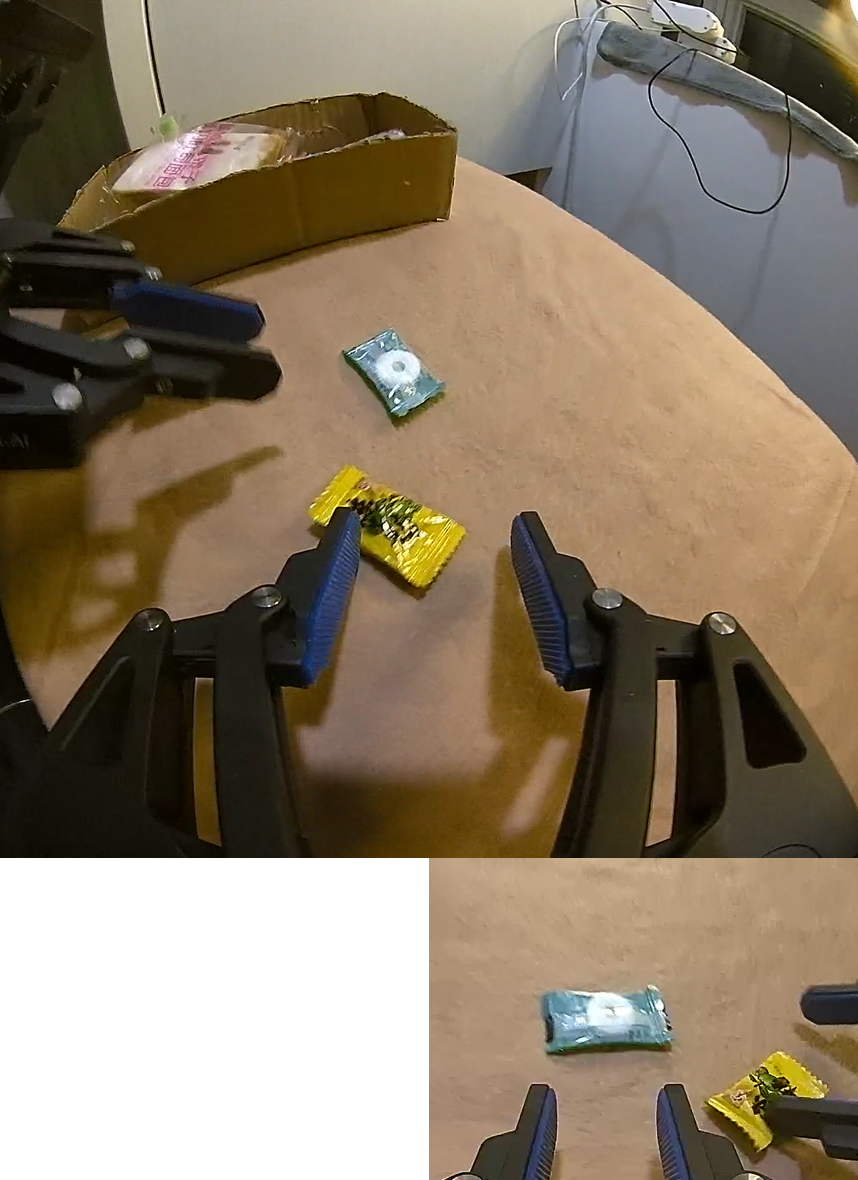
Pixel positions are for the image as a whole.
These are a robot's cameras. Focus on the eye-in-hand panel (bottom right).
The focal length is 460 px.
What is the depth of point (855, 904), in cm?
22.7
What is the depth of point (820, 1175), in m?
0.14
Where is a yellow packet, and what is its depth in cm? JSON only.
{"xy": [757, 1093], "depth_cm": 14.8}
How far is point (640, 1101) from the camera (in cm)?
14.1
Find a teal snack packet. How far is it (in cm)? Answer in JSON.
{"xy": [606, 1020], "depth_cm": 15.6}
